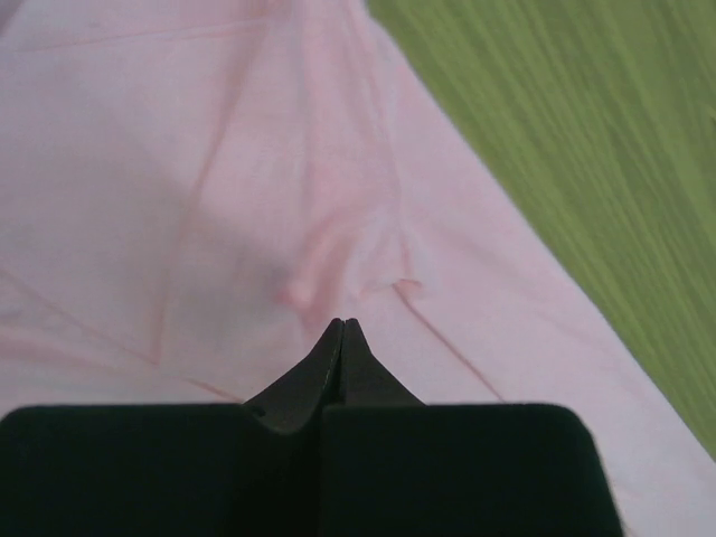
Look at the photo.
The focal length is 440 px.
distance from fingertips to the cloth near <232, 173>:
8.4 centimeters
